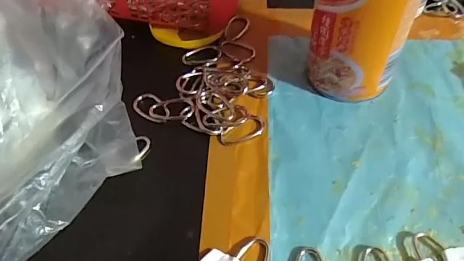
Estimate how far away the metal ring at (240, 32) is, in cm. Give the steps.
Edges: (225, 28), (248, 28)
True size ≈ 2.1 cm
Size in the image = 248 − 225 = 23 px
Focal length ≈ 380 px
Depth = focal length × true size / size in the image = 380 × 2.1 / 23 = 34.7 cm
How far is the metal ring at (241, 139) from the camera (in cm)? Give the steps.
Edges: (221, 144), (261, 119)
True size ≈ 3.4 cm
Size in the image = √((261 − 221)² + (144 − 119)²) = 47 px
Depth = focal length × true size / size in the image = 380 × 3.4 / 47 = 27.5 cm
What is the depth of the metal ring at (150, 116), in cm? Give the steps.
Edges: (134, 100), (166, 120)
True size ≈ 2.9 cm
Size in the image = √((166 − 134)² + (120 − 100)²) = 38 px
Depth = focal length × true size / size in the image = 380 × 2.9 / 38 = 29.0 cm
